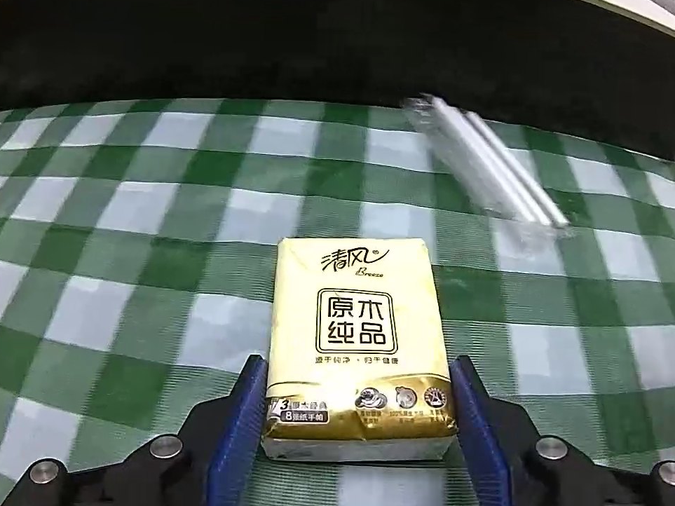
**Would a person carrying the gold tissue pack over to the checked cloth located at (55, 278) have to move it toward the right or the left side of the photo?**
left

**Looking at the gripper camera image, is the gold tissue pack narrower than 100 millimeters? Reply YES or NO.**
YES

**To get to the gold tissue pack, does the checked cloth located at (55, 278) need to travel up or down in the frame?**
down

